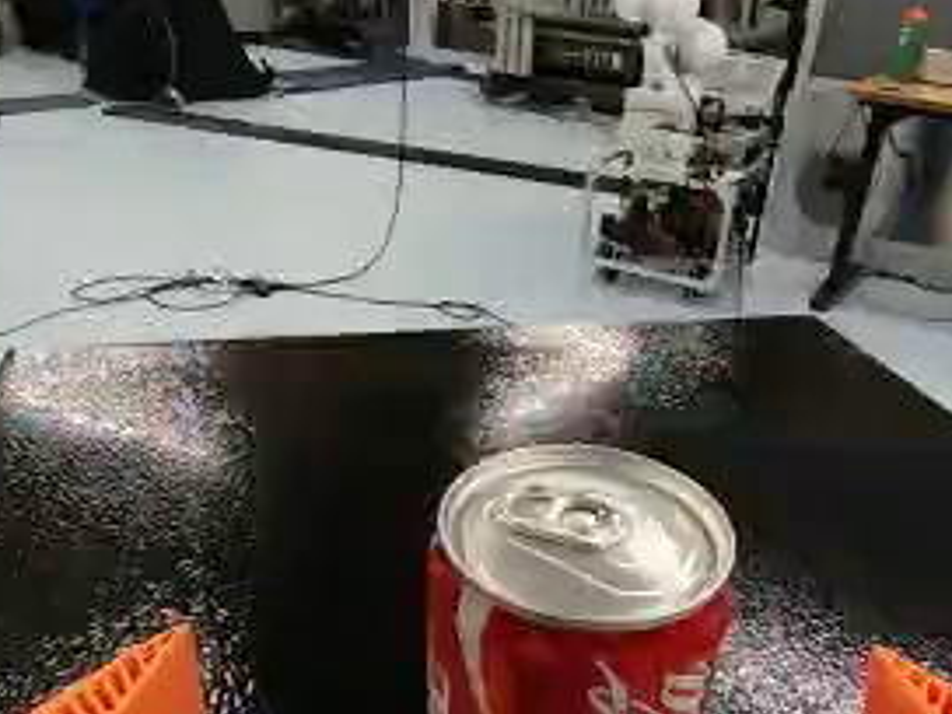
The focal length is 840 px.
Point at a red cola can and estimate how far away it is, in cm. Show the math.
Location: (582, 561)
Edge pixels: (428, 707), (701, 707)
Size in pixels = 701 − 428 = 273 px
Actual size ≈ 5.2 cm
Depth = focal length × actual size / size in pixels = 840 × 5.2 / 273 = 16.0 cm
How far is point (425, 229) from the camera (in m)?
3.202
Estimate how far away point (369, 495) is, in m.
0.357
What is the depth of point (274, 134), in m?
4.338
